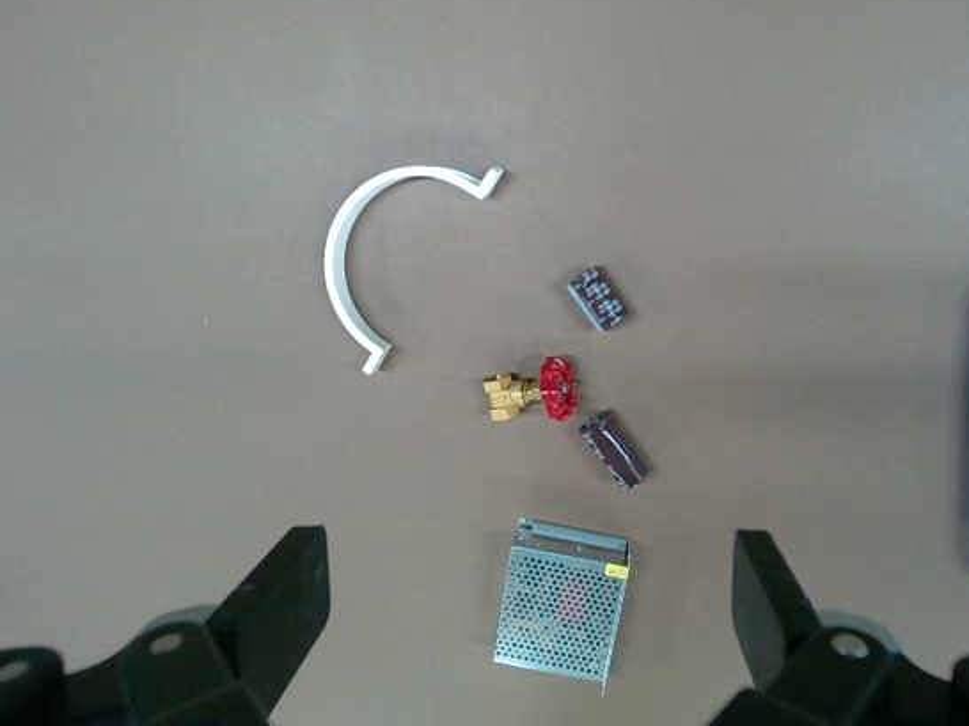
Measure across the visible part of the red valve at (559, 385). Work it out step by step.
Actual span ≈ 5.0 cm
Edges: (559, 357), (559, 421)
Span in the image = 421 - 357 = 64 px
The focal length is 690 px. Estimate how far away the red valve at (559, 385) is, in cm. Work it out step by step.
Distance from the camera = focal length · actual span / span in the image = 690 · 5.0 / 64 = 53.9 cm
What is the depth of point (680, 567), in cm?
59.8
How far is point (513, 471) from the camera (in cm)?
59.5
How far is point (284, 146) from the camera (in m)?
0.566
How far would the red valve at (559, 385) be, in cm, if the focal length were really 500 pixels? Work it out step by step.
Distance from the camera = focal length · actual span / span in the image = 500 · 5.0 / 64 = 39.1 cm
